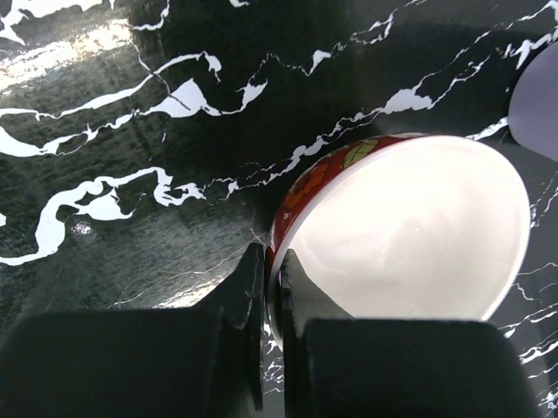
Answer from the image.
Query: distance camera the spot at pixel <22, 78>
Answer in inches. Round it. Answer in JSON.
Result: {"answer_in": 5}
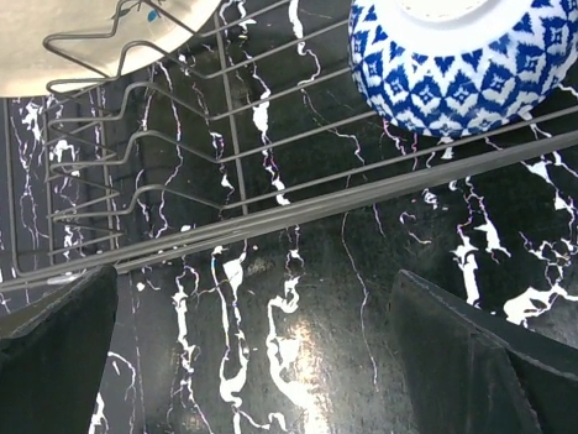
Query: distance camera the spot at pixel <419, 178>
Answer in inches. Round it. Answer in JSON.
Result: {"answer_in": 11}
